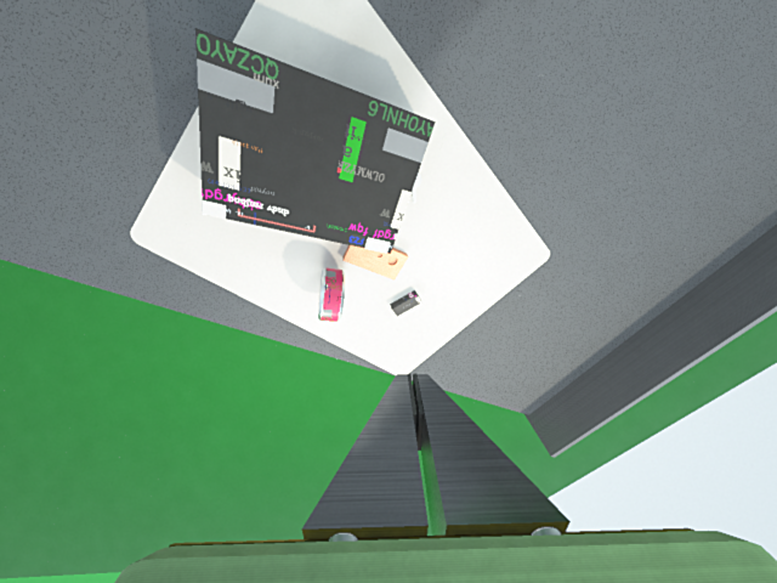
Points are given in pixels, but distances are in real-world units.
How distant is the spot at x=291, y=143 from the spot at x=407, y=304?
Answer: 0.316 metres
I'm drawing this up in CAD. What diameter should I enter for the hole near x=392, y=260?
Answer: 0.017 metres
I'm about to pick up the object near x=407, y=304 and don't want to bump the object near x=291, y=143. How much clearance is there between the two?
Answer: 0.131 metres
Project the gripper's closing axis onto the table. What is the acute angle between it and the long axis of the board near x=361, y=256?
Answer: 29 deg
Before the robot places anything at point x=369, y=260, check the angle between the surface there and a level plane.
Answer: 0 deg
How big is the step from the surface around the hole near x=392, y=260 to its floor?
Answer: 0.005 metres
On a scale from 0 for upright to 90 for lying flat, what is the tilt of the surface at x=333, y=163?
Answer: 90 deg
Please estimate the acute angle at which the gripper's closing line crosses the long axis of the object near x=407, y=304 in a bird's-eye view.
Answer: 30 deg
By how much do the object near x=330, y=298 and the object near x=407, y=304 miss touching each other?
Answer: 0.098 metres
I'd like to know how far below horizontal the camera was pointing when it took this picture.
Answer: 55 deg
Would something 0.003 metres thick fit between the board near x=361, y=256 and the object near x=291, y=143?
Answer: yes
